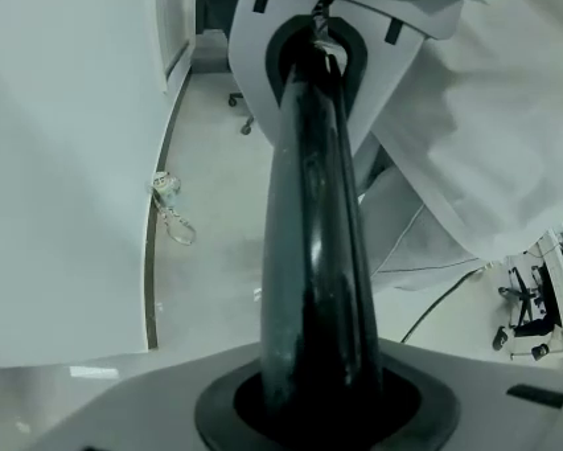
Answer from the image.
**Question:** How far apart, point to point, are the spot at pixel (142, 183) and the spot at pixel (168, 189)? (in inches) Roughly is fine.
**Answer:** 5 in

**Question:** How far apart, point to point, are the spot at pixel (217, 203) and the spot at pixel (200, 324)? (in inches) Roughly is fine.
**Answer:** 25 in

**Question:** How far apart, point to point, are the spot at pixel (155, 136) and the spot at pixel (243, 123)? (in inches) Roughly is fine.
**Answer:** 25 in

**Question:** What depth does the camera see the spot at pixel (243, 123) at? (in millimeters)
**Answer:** 1431 mm

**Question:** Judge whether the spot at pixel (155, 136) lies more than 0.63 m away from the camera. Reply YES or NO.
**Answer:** YES

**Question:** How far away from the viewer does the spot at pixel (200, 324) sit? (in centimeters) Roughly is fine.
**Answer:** 85 cm

